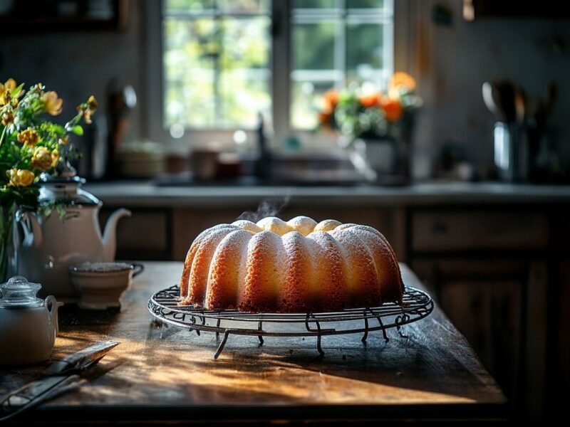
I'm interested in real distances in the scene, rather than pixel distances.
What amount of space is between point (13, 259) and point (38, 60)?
86.1 inches

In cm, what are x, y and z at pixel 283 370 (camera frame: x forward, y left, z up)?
(112, 0, -21)

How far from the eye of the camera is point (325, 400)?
980 millimetres

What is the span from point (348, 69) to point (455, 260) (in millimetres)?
1079

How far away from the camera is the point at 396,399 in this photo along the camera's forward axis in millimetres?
986

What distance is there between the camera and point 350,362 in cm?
116

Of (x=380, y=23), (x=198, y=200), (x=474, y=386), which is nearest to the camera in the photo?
(x=474, y=386)

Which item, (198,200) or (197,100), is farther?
(197,100)

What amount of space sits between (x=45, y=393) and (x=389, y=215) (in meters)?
2.01

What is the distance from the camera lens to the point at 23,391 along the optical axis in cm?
101

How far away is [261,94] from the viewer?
3.56 metres

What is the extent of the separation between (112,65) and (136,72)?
10 centimetres

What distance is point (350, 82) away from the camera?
3.55 m

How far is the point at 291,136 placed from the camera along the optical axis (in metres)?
3.57

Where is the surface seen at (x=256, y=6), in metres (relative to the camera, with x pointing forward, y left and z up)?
(3.51, 0.12, 0.88)

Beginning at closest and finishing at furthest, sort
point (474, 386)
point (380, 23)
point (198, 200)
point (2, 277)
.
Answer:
point (474, 386), point (2, 277), point (198, 200), point (380, 23)

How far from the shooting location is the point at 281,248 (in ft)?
4.09

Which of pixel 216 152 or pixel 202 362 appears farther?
pixel 216 152

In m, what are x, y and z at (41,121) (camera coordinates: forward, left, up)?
(1.46, 0.43, 0.16)

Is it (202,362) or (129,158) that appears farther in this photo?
(129,158)

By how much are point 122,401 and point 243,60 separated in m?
2.69

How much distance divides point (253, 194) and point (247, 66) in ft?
2.87

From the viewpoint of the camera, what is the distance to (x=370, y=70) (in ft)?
11.7
